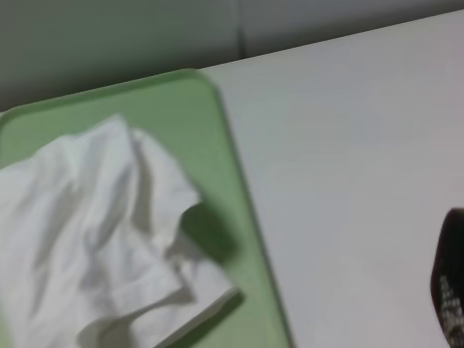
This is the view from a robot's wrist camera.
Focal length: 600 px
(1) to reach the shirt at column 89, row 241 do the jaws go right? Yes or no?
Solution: no
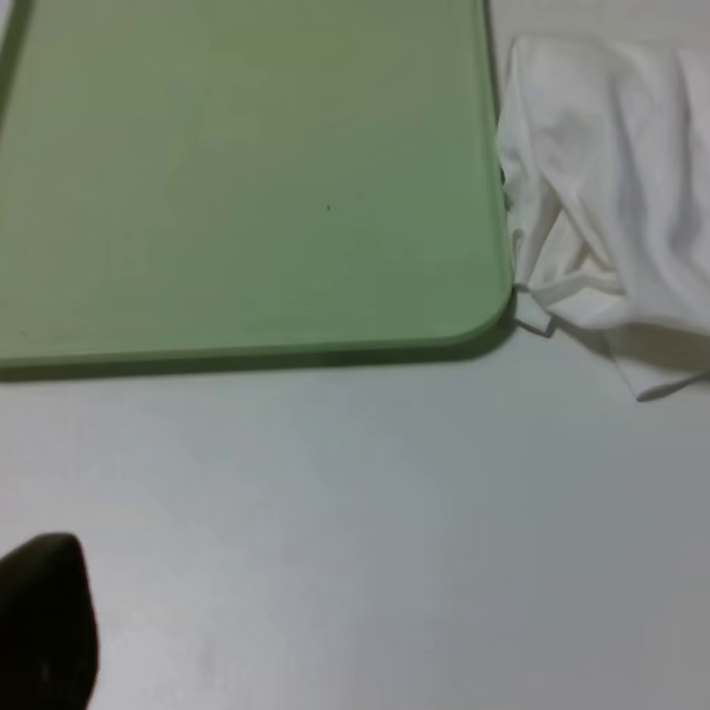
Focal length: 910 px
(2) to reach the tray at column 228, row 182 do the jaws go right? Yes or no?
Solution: no
